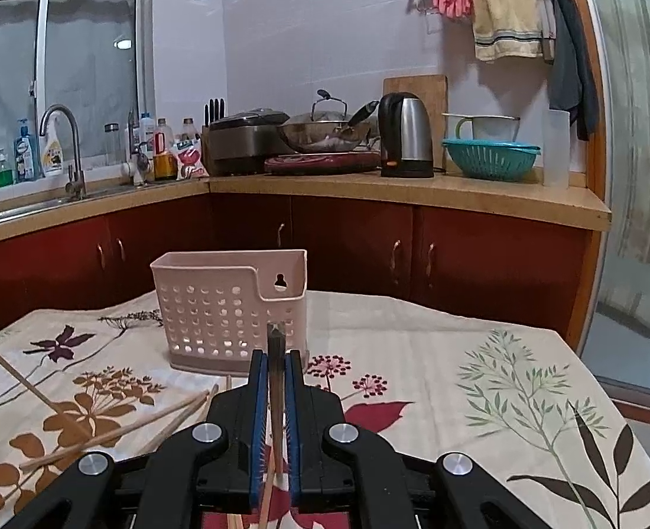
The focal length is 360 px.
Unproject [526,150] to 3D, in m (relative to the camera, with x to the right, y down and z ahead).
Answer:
(0.546, -0.299, 0.832)

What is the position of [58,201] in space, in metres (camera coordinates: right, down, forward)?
(-0.955, -0.238, 1.048)

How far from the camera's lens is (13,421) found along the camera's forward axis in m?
0.291

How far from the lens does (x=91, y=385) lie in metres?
0.389

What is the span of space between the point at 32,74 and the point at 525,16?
6.425ft

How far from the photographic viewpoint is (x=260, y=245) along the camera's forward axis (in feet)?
3.569

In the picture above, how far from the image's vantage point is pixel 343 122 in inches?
41.48

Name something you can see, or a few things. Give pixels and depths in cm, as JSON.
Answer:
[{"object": "table", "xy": [541, 393], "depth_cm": 37.1}, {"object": "darker chopstick", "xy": [274, 348], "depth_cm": 11.6}]

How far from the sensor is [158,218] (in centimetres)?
103.1

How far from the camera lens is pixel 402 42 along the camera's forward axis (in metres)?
1.177

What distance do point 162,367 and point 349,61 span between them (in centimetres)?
135.8

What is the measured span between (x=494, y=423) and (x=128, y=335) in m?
0.541

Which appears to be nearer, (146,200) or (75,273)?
(75,273)

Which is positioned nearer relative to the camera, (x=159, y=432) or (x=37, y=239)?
(x=159, y=432)

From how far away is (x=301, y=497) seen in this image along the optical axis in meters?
0.057

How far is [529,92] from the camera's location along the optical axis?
38.08 inches

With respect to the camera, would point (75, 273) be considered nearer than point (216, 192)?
Yes

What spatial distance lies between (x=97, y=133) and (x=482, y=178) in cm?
164.4
